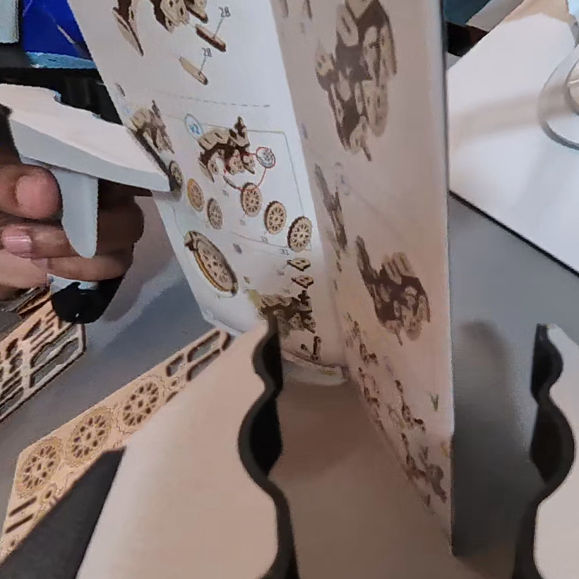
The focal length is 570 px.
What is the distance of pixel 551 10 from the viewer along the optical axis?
11.51 inches

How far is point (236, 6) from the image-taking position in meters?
0.158

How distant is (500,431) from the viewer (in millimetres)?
172

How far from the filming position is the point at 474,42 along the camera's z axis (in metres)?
0.340

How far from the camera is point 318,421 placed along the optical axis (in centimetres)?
22.7

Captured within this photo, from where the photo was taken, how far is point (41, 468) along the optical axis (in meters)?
0.332

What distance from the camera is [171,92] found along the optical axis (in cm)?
19.3

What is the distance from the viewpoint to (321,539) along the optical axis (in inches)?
7.53
